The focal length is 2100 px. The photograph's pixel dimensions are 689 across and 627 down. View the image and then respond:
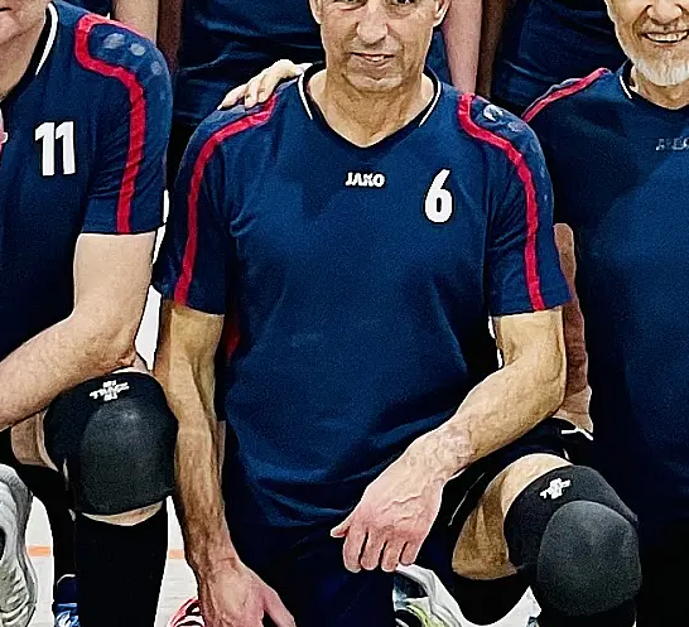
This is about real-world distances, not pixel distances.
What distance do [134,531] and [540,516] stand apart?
53 cm

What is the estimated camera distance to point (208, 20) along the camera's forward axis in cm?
330

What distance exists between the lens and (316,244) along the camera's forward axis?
2.71 metres

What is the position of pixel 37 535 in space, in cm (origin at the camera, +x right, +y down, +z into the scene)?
(-56, 40, 387)

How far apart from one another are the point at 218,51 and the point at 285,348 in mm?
757

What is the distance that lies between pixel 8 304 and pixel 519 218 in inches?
28.0

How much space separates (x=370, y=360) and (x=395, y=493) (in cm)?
20

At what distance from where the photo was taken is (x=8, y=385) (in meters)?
2.77

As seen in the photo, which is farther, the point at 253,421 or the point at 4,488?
the point at 4,488

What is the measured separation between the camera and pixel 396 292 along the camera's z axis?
8.88 feet

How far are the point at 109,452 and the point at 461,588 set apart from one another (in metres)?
0.50

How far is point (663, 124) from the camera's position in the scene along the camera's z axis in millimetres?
2735

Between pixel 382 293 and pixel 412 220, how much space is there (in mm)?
102

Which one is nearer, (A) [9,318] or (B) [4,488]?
(A) [9,318]

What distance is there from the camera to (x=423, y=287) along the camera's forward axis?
8.89ft

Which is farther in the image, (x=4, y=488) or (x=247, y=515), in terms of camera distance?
(x=4, y=488)

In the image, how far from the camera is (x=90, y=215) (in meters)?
2.87

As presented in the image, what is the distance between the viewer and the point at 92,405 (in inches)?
106

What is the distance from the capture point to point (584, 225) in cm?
277

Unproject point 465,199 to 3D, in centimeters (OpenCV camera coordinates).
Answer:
(16, -15, 271)

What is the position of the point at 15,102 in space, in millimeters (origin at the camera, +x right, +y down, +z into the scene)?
(-441, -283, 2848)
